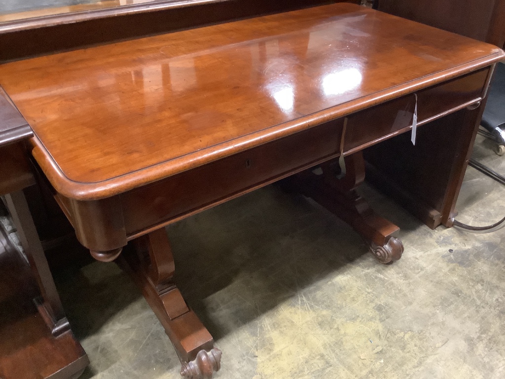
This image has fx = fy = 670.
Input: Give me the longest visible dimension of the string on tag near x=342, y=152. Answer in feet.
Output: around 0.5 feet
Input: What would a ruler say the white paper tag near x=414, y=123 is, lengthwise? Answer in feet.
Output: around 0.4 feet
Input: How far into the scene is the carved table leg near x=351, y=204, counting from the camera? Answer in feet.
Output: around 6.7 feet
